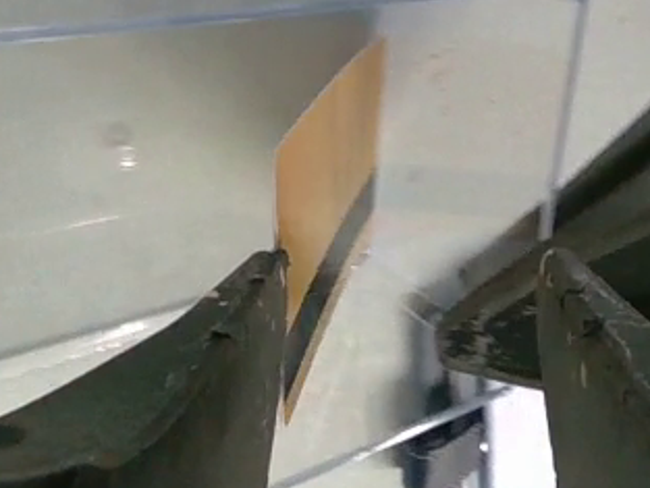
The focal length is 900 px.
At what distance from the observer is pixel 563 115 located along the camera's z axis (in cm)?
26.9

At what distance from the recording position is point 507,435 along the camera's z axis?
298 millimetres

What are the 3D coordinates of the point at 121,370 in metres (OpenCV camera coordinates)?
(-0.021, 0.013, 0.099)

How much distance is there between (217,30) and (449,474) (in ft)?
0.546

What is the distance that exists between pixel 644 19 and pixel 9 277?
20.1cm

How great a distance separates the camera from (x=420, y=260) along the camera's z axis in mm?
260

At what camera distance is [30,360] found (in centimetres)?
20.3

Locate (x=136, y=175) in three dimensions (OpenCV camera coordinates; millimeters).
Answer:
(-40, -15, 197)

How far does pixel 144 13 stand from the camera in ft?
0.595

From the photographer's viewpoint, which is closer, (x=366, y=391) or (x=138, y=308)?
(x=138, y=308)

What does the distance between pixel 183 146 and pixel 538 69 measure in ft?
0.367

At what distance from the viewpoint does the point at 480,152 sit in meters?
0.255

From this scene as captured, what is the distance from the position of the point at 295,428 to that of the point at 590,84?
137 millimetres

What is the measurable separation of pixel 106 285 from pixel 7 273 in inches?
0.87

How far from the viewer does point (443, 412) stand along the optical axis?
288 millimetres

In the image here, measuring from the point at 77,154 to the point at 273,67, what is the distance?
0.047 meters

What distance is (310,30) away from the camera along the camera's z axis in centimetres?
20.5

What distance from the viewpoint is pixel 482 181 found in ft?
0.858

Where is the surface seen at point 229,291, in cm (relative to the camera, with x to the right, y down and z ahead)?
(-1.3, 0.6, 12.7)
